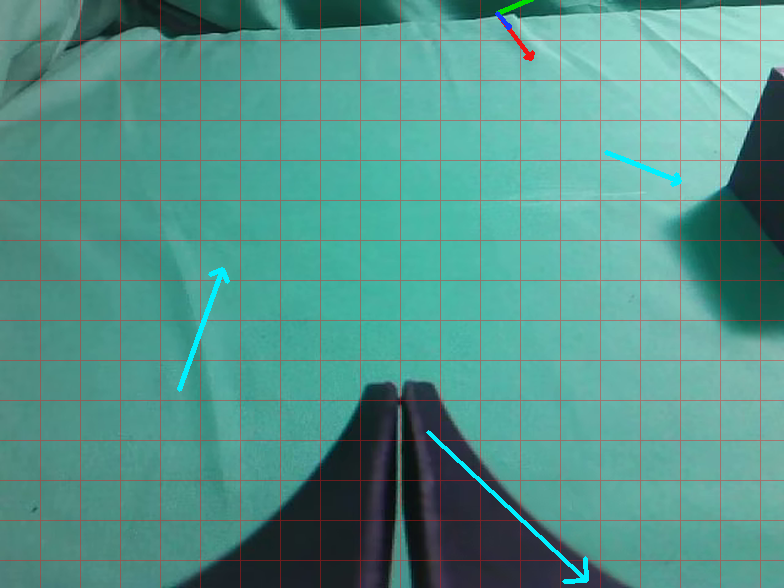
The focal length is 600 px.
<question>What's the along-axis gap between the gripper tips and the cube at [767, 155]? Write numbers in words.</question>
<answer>Twenty-five centimetres</answer>
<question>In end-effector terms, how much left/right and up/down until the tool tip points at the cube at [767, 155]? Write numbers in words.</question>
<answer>Twenty-one centimetres to the right, one centimetre up</answer>
